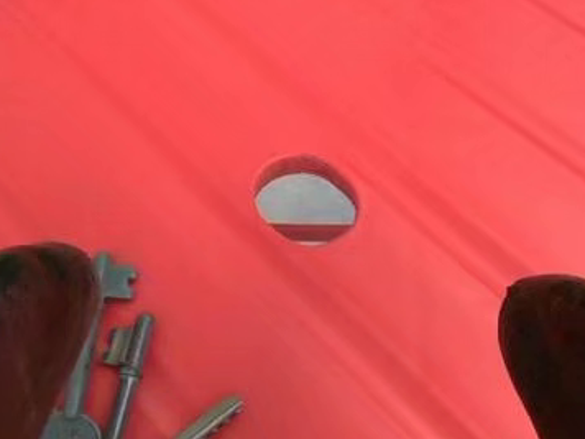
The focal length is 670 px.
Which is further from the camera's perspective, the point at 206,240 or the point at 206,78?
the point at 206,78

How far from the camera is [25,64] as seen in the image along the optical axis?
23.5 centimetres

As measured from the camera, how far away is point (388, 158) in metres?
0.216

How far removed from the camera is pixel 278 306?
0.189 m

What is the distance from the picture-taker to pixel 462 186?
211 mm

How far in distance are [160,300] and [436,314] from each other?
0.260ft

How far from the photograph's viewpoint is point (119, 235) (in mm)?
200

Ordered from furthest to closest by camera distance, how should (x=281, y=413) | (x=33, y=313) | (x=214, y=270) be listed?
(x=214, y=270), (x=281, y=413), (x=33, y=313)

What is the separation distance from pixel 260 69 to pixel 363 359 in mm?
109

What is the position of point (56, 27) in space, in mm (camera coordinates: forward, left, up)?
(245, 89, 72)

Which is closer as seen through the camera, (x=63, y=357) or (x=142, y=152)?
(x=63, y=357)

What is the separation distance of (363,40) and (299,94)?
0.110 feet

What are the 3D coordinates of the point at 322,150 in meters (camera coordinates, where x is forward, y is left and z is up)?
(0.217, -0.010, 0.022)

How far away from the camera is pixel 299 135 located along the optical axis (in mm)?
220

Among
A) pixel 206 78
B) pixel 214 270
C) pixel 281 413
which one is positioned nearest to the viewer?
pixel 281 413

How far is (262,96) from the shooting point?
22.8 centimetres

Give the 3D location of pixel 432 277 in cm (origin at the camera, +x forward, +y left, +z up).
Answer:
(19.5, -4.1, -1.7)

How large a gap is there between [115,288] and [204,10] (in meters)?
0.116

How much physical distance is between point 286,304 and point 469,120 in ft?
0.293

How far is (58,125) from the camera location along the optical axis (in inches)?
8.74

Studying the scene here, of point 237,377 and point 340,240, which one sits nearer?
point 237,377

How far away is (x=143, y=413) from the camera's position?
0.567 feet

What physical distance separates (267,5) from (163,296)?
0.121 meters
